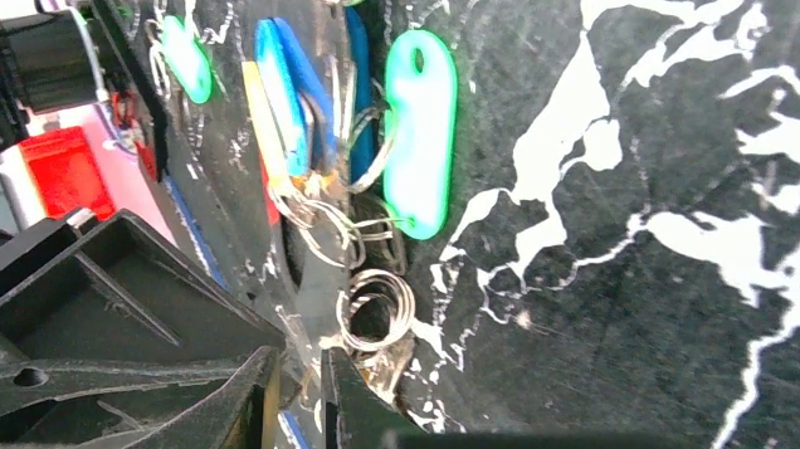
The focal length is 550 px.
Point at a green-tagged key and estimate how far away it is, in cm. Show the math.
Position in the image: (419, 73)
Edge pixels: (418, 239), (421, 30)
Span in the image = √((421 − 418)² + (239 − 30)²) = 209 px
True span ≈ 4.9 cm
Depth = focal length × true span ÷ span in the image = 550 × 4.9 ÷ 209 = 12.9 cm
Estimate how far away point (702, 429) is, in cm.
9.3
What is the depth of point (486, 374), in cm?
14.0
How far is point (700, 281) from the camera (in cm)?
8.4
